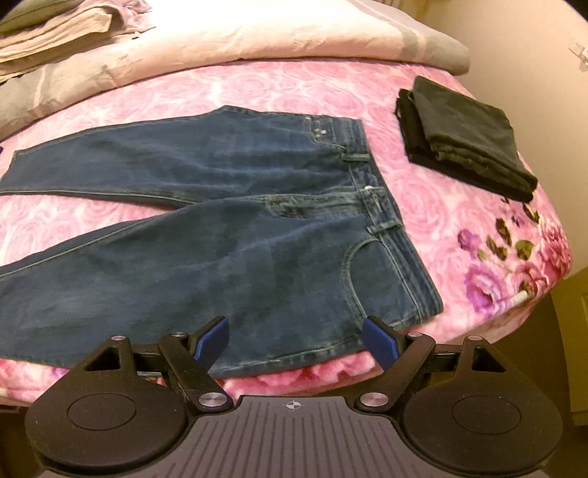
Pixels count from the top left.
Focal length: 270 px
- Find the pink rose-patterned blanket. Give the pixel, then the depth in inches. Return JSON.
- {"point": [257, 88], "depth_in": 20.8}
- Where in the image can you see the jeans? Return JSON.
- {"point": [221, 250]}
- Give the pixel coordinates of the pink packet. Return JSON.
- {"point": null}
